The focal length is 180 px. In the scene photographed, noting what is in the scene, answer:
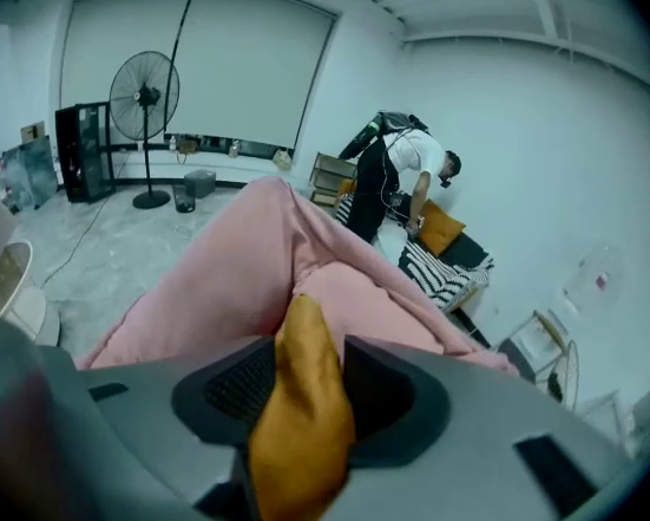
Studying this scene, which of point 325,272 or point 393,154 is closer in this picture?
point 325,272

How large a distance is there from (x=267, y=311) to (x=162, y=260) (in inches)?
52.13

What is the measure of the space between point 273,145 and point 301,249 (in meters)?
2.45

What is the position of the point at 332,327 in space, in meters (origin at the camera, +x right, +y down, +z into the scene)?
(0.006, 0.055, 0.141)

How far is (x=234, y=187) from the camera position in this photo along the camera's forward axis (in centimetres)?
196.7

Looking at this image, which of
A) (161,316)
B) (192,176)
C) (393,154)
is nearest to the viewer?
(161,316)

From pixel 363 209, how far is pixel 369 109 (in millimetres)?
1725

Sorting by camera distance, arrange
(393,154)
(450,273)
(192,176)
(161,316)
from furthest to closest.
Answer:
(192,176) → (450,273) → (393,154) → (161,316)

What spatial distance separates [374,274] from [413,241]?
151.2 cm

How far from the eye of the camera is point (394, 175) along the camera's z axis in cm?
113.7

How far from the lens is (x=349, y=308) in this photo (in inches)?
5.69

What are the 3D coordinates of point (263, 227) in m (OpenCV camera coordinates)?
(-0.063, -0.034, 0.173)

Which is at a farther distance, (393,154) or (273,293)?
(393,154)

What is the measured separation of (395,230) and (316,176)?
1.32 metres

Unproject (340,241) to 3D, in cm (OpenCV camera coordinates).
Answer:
(1.6, -1.9, 17.7)

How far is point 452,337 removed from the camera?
0.13 metres

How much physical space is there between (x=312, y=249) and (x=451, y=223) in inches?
65.78

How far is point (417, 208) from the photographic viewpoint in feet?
3.93

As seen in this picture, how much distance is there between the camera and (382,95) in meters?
1.79

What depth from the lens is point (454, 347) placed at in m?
0.13

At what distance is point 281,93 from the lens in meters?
1.56

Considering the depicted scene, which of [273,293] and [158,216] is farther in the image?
[158,216]

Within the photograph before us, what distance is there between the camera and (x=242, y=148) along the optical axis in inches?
73.47
